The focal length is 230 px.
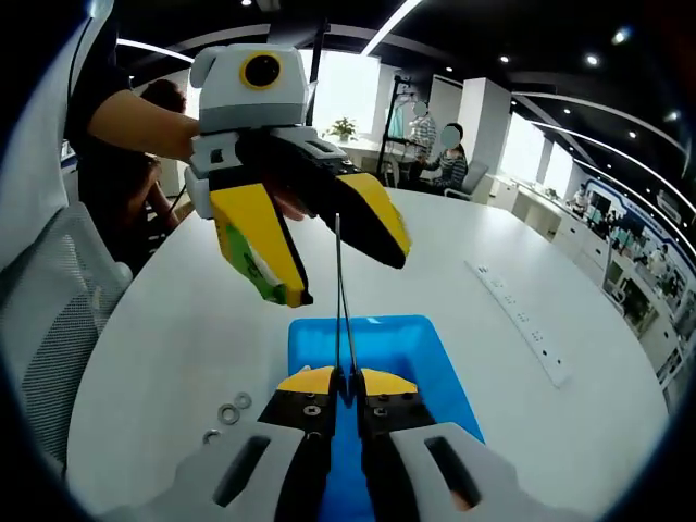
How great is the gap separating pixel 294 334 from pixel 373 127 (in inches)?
174.00

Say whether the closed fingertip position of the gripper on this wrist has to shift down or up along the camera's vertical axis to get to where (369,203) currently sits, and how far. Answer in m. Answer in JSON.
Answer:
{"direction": "up", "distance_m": 0.086}

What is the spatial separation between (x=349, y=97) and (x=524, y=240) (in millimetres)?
4053

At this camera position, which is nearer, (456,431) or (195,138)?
(456,431)

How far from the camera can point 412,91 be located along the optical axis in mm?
1396

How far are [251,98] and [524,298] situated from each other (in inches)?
18.33

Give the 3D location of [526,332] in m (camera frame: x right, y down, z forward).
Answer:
(0.262, 0.098, 0.255)

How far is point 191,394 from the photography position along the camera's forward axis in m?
0.143

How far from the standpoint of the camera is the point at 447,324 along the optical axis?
26.1 cm

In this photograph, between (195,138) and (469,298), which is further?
(469,298)

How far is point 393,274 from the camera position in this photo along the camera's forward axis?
33.3 centimetres

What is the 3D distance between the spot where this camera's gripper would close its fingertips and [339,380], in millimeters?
21

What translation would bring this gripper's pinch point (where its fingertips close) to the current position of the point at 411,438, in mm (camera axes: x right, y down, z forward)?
(14, -11, -74)

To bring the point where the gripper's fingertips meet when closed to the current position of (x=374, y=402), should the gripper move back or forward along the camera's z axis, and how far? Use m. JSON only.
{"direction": "back", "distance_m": 0.050}

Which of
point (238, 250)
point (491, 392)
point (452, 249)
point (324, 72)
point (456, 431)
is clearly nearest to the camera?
point (456, 431)

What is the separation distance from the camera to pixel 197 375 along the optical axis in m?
0.160

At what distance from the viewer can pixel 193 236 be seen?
13.81 inches

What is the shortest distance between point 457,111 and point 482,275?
465.7cm

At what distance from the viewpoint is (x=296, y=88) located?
0.118 meters

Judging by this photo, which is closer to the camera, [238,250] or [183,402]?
[238,250]

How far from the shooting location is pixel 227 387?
16.0 centimetres

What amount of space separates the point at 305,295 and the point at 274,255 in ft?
0.053

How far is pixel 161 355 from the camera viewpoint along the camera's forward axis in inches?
6.39

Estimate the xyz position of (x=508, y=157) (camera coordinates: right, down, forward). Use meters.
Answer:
(3.422, -2.343, 3.669)

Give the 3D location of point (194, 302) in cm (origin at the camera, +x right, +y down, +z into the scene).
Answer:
(-18.8, 4.5, 23.1)

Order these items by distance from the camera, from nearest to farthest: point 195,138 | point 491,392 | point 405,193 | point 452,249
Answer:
point 195,138
point 491,392
point 452,249
point 405,193

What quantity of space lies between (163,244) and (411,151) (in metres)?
2.224
